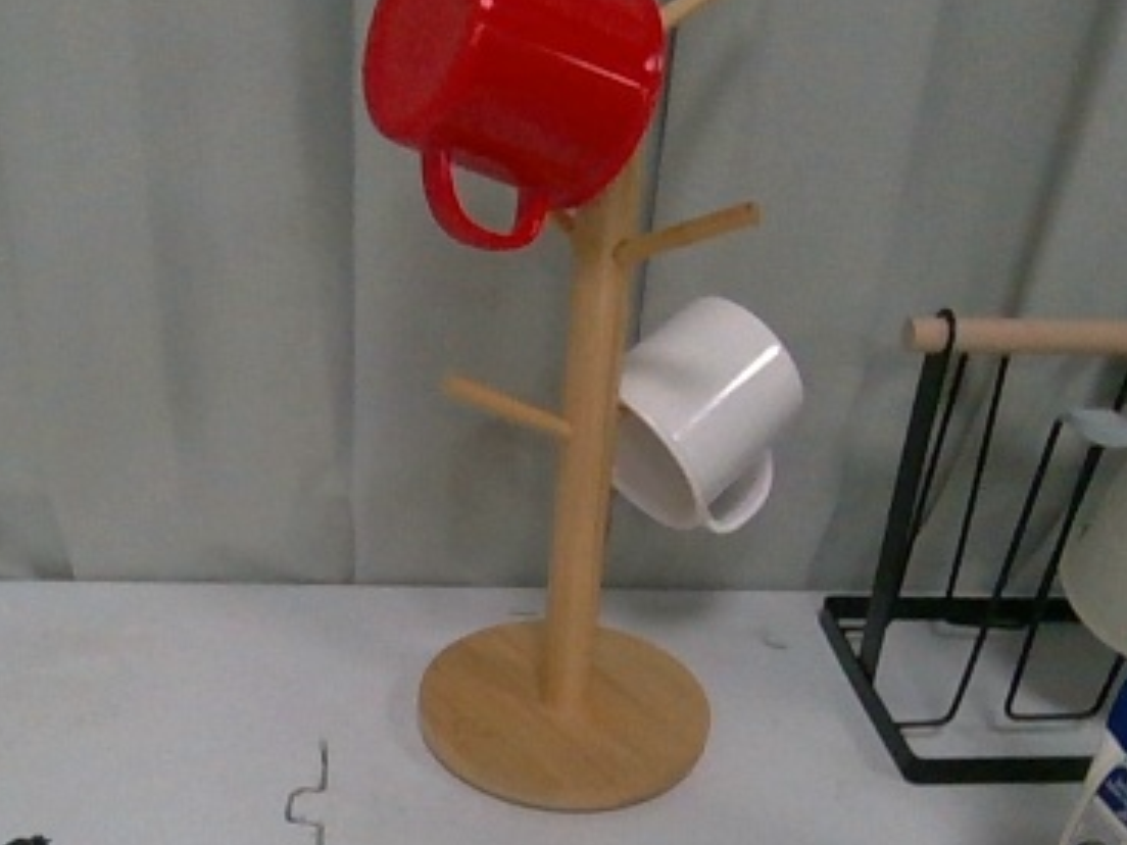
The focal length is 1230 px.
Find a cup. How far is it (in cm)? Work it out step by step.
Pixel: (712, 390)
Edges: (663, 521), (740, 308)
Size in pixels = √((740 - 663)² + (521 - 308)²) = 226 px
True size ≈ 9.0 cm
Depth = focal length · true size / size in pixels = 1230 · 9.0 / 226 = 49.0 cm
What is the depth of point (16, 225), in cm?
50.2
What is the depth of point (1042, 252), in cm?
51.9
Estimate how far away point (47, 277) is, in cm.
51.5
